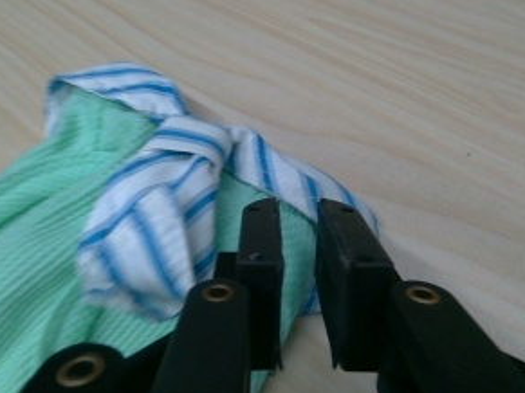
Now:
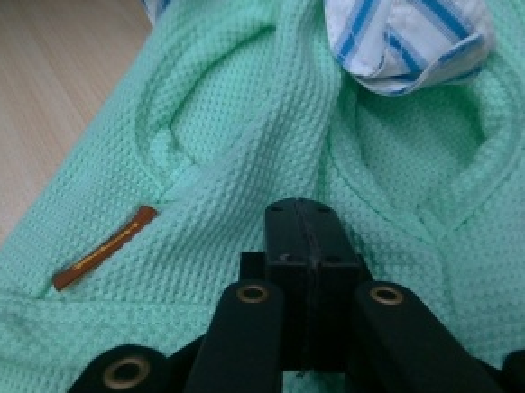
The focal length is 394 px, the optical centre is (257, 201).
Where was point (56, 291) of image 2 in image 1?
out of view
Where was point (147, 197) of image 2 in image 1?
out of view
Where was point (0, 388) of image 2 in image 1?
out of view
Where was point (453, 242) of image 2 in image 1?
out of view
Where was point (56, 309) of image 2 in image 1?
out of view
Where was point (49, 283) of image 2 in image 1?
out of view
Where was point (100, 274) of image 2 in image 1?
out of view
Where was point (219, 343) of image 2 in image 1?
on the gripper
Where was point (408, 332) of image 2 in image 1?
on the gripper
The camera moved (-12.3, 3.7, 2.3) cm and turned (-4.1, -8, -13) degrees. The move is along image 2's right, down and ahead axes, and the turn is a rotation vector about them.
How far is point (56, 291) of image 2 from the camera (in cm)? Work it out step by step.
Same point in image 1: out of view, so can't triangulate
Depth ≈ 9.4 cm
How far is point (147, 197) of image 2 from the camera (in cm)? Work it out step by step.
Same point in image 1: out of view, so can't triangulate
Depth ≈ 10.4 cm
